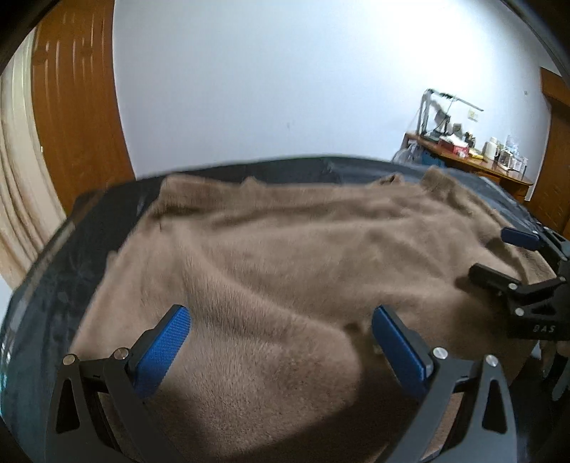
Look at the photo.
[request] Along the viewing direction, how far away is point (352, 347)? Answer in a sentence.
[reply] In this image, the depth of point (352, 347) is roughly 3.8 in.
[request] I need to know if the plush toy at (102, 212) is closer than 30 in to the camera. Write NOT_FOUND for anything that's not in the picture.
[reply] NOT_FOUND
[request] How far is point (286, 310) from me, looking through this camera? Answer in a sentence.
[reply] From the viewpoint of this photo, point (286, 310) is 4.4 in away.
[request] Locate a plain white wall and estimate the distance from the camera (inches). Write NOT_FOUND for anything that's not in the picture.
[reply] (285, 82), 44.1 in
